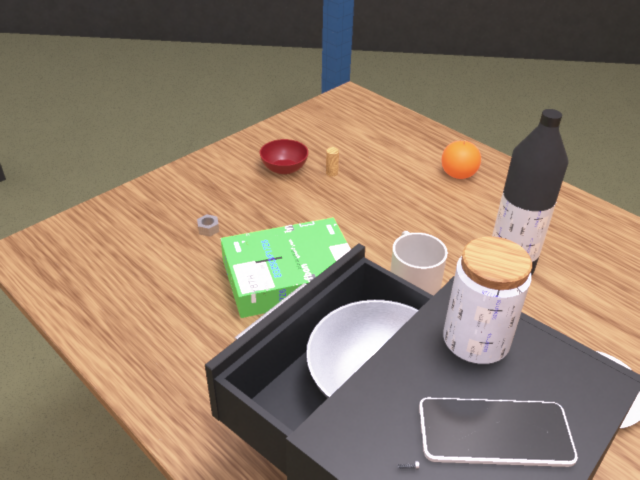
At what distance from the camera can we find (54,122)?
3.245 m

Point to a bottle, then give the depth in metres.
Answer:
(533, 186), 1.052 metres

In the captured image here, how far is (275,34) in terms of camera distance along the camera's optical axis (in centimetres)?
392.1

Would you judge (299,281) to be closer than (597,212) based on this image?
Yes

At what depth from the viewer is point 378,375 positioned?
28.28 inches

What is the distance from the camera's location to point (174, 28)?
12.939ft

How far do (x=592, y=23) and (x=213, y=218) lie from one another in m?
3.251

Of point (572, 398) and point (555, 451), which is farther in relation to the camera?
point (572, 398)

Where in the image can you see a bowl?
(284,155)

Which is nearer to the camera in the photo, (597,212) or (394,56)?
(597,212)

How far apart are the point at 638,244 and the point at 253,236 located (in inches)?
28.87

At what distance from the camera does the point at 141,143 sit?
311.4 cm

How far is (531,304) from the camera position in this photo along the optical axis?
1136mm

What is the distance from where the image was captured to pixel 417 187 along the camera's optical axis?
4.572 ft

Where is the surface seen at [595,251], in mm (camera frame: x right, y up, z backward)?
(520, -22, -1246)

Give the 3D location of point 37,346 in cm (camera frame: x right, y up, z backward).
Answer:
(-92.4, -34.8, -216.0)

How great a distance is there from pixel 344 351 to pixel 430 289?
0.936 ft

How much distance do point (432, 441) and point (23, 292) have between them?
0.796 metres

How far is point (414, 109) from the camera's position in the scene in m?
3.412
